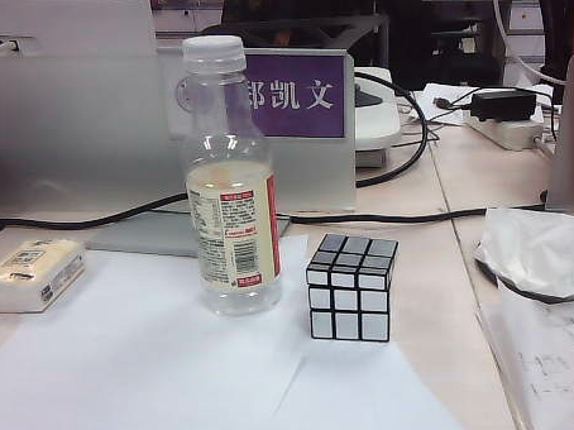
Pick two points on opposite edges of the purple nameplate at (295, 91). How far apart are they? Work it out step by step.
Real size ≈ 7.7 cm
Endpoints: (295, 56), (295, 135)
Size in the image = 135 − 56 = 79 px
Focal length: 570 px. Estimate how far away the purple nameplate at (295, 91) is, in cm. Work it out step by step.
Distance from the camera = focal length × real size / size in the image = 570 × 7.7 / 79 = 55.6 cm
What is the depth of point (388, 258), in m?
0.41
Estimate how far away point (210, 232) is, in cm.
42.0
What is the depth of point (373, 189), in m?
0.69
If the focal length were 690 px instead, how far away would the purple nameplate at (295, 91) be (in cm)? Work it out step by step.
Distance from the camera = focal length × real size / size in the image = 690 × 7.7 / 79 = 67.3 cm
